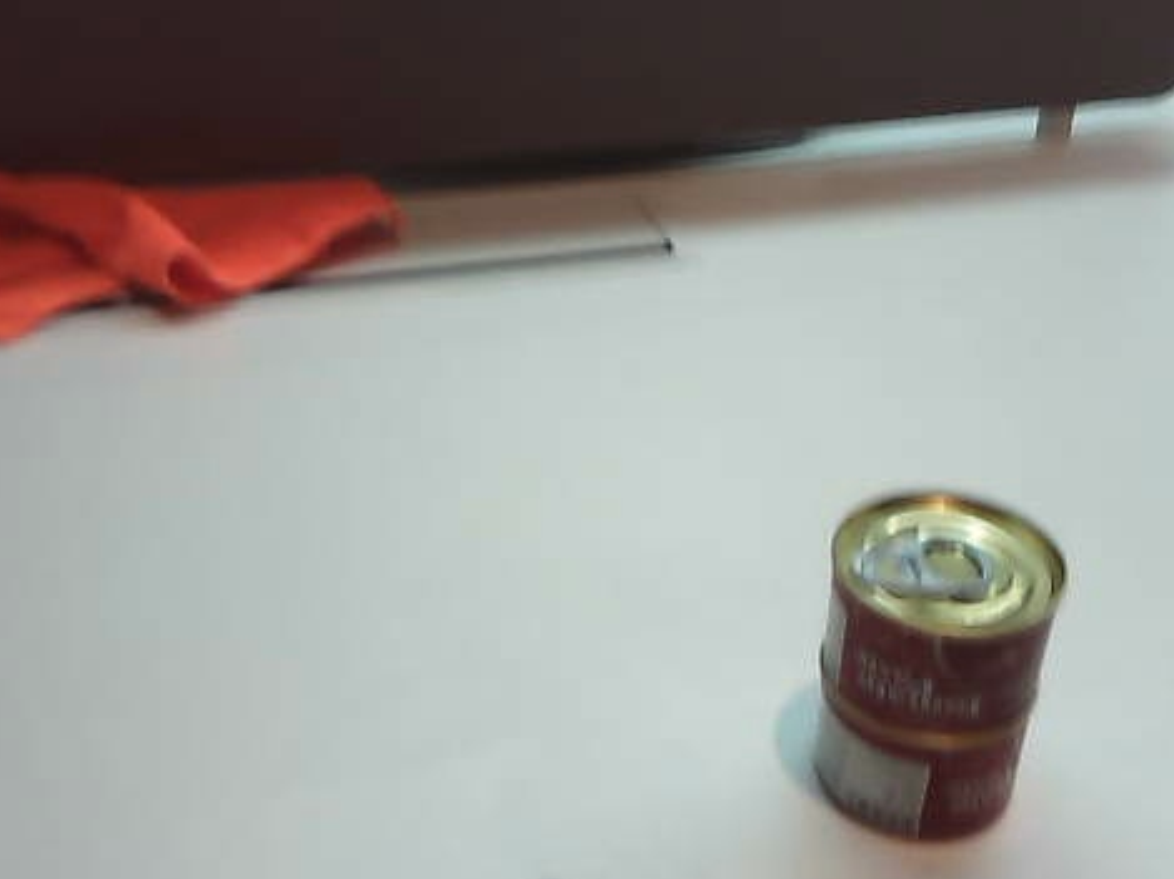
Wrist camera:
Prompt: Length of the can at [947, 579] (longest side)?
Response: about 0.085 metres

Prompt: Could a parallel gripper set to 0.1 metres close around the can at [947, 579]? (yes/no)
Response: yes

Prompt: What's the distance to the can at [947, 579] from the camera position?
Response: about 0.263 metres

